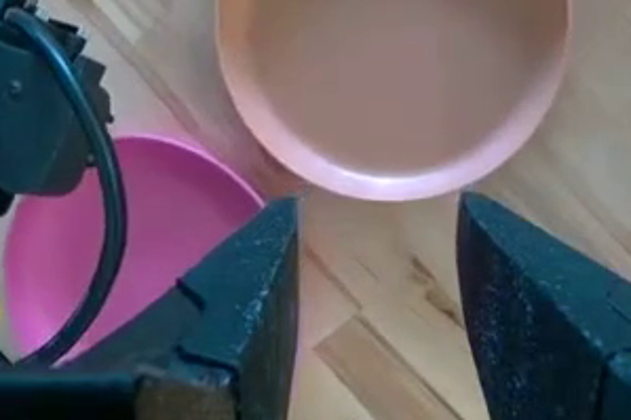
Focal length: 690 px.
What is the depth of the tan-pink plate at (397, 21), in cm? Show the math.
True size ≈ 18.6 cm
Endpoints: (218, 21), (568, 21)
Apparent size = 568 - 218 = 350 px
Distance = focal length · true size / apparent size = 690 · 18.6 / 350 = 36.7 cm
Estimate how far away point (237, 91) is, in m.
0.385
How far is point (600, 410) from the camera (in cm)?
6.2
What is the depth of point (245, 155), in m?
0.406
